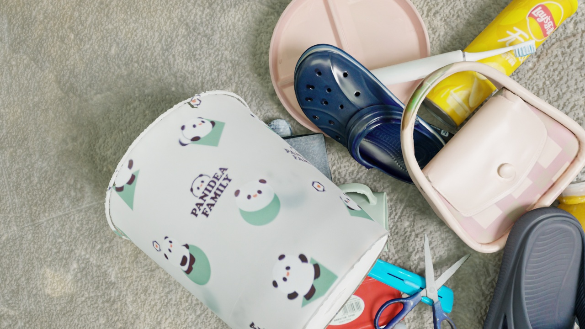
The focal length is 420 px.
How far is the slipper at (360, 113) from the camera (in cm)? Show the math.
Edge pixels: (299, 58), (423, 168)
Actual size parallel to the image plane: about 21.8 cm
Size in pixels = sqrt((423 - 299)^2 + (168 - 58)^2) = 166 px
Distance = focal length * actual size / size in pixels = 420 * 21.8 / 166 = 55.2 cm
